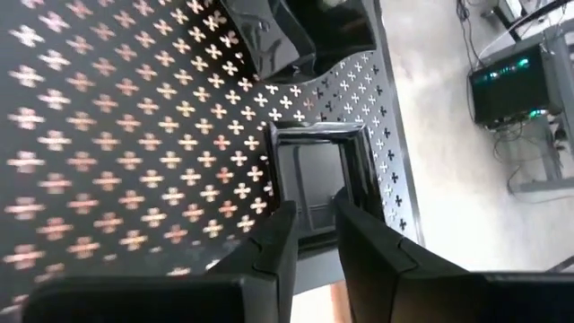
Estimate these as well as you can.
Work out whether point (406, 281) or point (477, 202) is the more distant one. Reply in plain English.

Point (477, 202) is deeper.

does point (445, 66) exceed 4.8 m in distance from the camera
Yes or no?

no

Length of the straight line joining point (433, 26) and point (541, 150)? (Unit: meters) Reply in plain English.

It's about 1.54 m.

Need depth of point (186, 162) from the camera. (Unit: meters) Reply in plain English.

Approximately 0.13 m.

